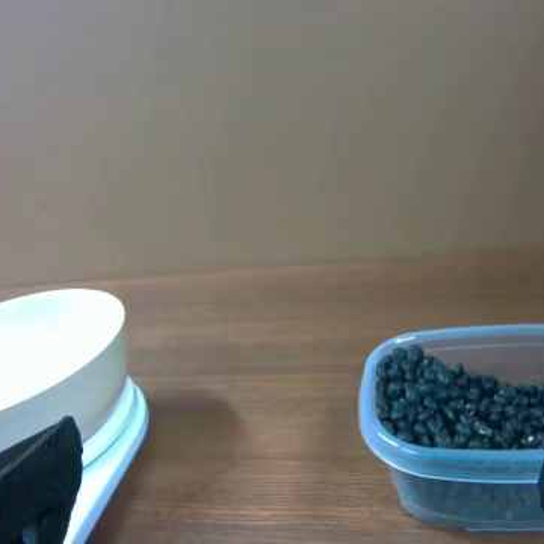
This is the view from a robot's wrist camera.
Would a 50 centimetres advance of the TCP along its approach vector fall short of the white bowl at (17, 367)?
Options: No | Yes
No
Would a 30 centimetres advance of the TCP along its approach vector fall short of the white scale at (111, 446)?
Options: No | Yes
No
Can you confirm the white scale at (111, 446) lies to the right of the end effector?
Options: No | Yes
No
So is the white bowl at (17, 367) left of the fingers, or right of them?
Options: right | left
left
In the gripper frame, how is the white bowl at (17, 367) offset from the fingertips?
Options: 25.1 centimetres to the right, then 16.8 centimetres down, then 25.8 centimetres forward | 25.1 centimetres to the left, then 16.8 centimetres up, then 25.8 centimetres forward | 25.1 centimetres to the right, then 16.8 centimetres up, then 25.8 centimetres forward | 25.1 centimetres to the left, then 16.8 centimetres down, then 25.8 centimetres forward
25.1 centimetres to the left, then 16.8 centimetres down, then 25.8 centimetres forward
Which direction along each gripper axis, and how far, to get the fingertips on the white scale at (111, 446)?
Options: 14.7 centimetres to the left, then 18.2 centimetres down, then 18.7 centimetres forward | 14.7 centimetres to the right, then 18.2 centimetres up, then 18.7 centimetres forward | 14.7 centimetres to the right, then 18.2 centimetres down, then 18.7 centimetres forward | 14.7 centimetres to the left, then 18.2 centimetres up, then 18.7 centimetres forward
14.7 centimetres to the left, then 18.2 centimetres down, then 18.7 centimetres forward
